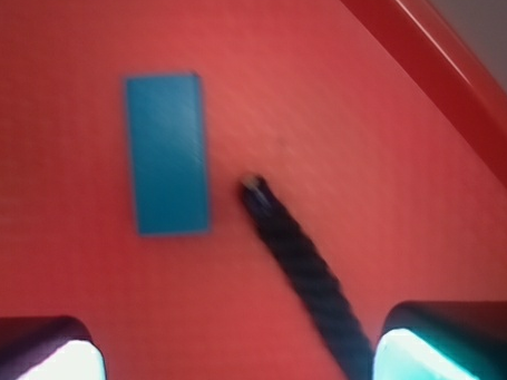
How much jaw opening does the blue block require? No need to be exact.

~0.04 m

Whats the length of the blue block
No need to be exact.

~0.07 m

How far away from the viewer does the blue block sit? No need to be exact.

~0.17 m

